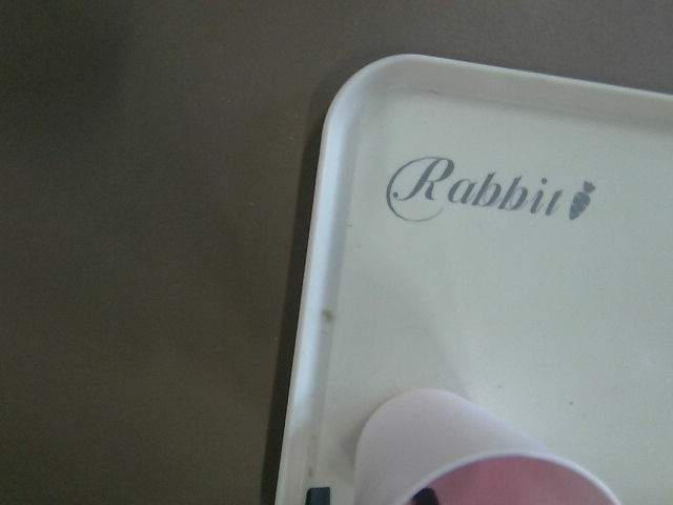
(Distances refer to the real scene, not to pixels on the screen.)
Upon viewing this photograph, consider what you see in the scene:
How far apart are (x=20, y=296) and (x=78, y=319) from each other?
0.079ft

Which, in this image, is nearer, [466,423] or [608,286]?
[466,423]

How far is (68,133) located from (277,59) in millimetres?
87

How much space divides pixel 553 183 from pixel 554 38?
6.1cm

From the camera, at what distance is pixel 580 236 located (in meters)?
0.21

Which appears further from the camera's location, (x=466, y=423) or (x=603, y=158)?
(x=603, y=158)

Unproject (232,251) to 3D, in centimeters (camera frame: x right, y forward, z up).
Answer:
(-4.2, 19.9, 0.1)

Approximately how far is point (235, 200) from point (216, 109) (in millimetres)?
37

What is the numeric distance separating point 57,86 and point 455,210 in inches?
6.56

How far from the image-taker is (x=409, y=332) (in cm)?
20.4

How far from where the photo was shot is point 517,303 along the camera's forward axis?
20.7 centimetres

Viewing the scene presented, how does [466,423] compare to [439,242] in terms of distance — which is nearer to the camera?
[466,423]

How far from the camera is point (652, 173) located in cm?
20.9

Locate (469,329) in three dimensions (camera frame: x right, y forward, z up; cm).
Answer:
(5.6, 20.6, -3.1)

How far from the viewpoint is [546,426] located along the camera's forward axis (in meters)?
0.21

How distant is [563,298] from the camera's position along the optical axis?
0.21 m

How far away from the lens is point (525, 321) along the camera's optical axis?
207 millimetres

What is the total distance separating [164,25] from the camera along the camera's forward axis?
19.3 centimetres

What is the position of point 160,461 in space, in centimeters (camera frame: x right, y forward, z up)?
(-7.2, 20.0, -8.4)

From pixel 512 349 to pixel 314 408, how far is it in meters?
0.09

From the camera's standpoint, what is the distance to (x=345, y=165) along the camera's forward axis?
197 mm
